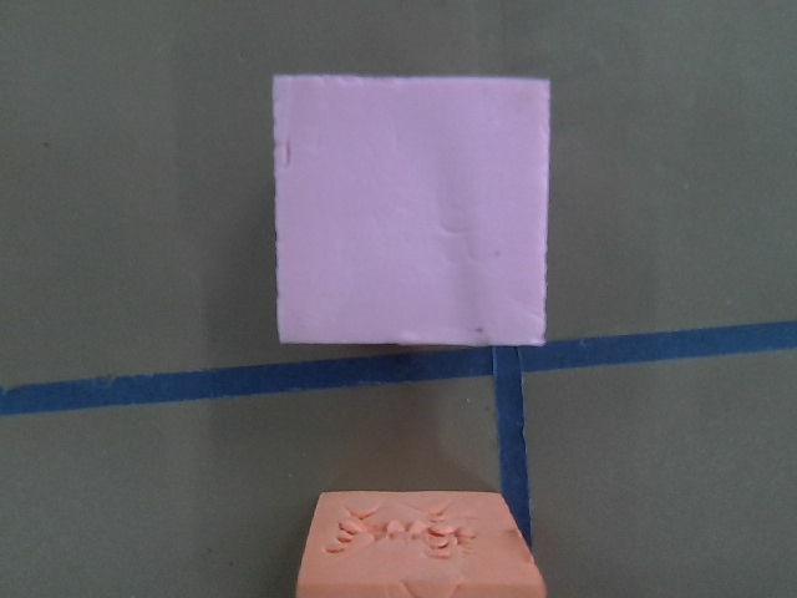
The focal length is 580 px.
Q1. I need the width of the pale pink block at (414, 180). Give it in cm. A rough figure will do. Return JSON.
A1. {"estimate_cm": 6}

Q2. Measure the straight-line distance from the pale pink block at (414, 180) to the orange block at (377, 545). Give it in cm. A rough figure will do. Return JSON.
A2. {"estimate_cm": 10}

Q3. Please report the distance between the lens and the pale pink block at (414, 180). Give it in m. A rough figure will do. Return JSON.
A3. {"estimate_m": 0.13}

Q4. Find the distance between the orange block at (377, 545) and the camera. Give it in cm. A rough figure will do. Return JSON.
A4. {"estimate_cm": 16}

